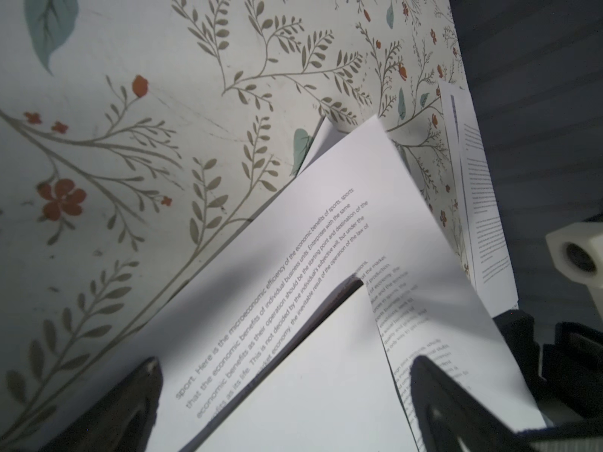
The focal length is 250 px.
| nearest pick (the spot at pixel <542, 121>, the spot at pixel <17, 280>) | The spot at pixel <17, 280>. |
| more remote of the spot at pixel <203, 160> and the spot at pixel <282, 220> | The spot at pixel <282, 220>. |
| true distance the spot at pixel <110, 96> to the spot at pixel <542, 121> | 0.559 m. |
| the spot at pixel <110, 96> depth | 0.092 m. |
| depth of the spot at pixel <1, 354> | 0.068 m. |
| distance between the spot at pixel <1, 354> and the spot at pixel <17, 280> | 0.020 m. |
| the spot at pixel <558, 188> depth estimate | 0.433 m. |
